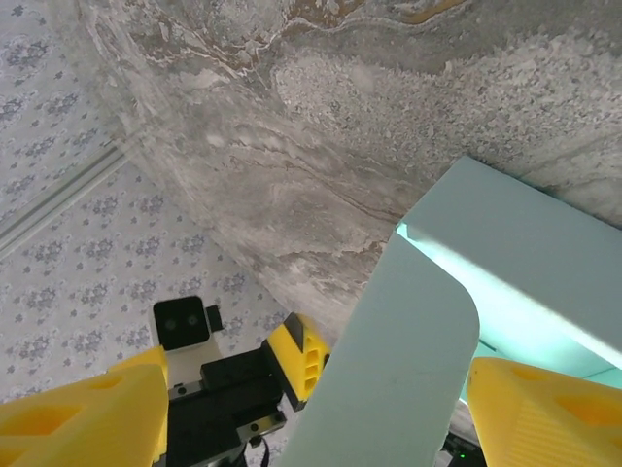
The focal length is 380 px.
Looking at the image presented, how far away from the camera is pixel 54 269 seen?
2.308 feet

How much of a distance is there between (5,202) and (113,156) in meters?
0.20

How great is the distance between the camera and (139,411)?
0.269 ft

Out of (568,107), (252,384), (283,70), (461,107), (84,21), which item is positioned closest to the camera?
(568,107)

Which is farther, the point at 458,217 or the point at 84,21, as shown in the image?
the point at 84,21

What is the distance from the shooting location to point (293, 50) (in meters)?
0.17

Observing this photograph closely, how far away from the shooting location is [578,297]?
0.11 meters

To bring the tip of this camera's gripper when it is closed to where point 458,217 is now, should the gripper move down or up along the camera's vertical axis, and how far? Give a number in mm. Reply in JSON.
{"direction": "up", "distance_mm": 41}

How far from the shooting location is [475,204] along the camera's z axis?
0.14 m

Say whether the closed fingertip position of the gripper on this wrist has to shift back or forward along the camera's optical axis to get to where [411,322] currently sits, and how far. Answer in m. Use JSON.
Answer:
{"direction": "forward", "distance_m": 0.027}

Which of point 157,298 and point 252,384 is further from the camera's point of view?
point 157,298

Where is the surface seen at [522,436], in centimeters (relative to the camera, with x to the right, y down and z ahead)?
(4.0, 3.8, 7.1)

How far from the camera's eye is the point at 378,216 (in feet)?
0.75

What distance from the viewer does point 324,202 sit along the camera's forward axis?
26.6 centimetres

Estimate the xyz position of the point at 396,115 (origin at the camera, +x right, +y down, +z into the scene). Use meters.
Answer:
(0.034, -0.049, 0.156)

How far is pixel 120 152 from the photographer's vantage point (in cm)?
75.1

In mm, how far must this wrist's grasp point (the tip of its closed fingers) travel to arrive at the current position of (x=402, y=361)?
34

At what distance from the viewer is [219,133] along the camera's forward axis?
30.5cm

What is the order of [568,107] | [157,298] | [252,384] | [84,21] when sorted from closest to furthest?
[568,107] → [252,384] → [84,21] → [157,298]

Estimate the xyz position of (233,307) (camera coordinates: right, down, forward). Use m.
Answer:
(-0.159, 0.149, 0.766)

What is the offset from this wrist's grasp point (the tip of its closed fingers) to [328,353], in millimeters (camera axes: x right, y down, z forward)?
(11, 50, 177)

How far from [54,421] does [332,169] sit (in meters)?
0.18

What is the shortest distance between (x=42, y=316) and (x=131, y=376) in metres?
0.76

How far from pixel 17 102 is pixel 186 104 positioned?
345mm

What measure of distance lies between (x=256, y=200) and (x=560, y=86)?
292 mm

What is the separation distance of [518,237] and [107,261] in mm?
761

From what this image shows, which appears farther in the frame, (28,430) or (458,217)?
(458,217)
